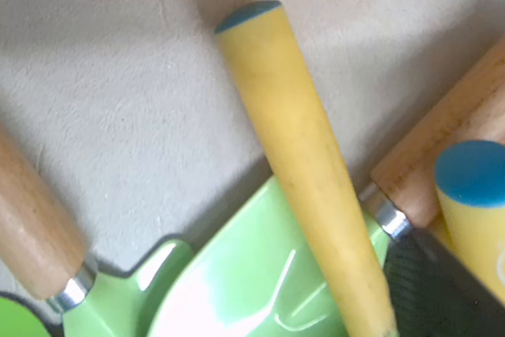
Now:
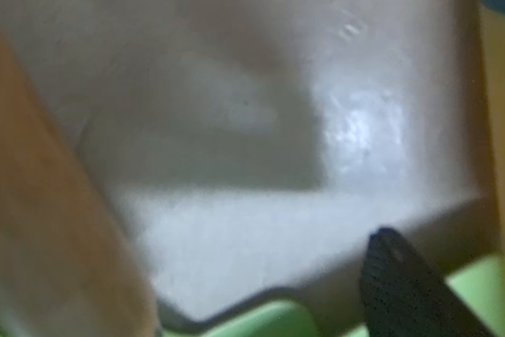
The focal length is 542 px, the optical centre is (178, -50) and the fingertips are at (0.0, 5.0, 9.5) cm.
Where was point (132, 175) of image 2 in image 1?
[71, 176]
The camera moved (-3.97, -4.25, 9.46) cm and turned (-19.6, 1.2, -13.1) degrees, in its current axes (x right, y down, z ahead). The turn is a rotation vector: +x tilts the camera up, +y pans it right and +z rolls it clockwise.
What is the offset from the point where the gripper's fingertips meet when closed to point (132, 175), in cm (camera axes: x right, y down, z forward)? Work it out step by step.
Match in image 1: (71, 176)
Lens distortion: small
Corrected for the turn = (71, 176) rotated by (19.6, -1.2, 13.1) degrees = (42, -48)
Disparity in y = -48 - 175 = -223 px
Pixels from centre = -48 - (-50) = 2 px
Depth = (focal length × move down - pixels from centre × move ahead) / disparity = (542 × (-4.25) - 2 × 9.46) / (-223) = (-2303.5 - 18.92) / (-223) = -2322.42 / (-223) = 10.4 cm
Right of the camera ≈ -0.9 cm
Down from the camera ≈ 4.1 cm
From the fingertips = (right, down, depth) - fingertips = (-0.9, 4.1, 10.4) - (0.0, 5.0, 9.5) = (-0.9, -0.9, 0.9) cm
If I closed now, would that point be between the fingertips? maybe
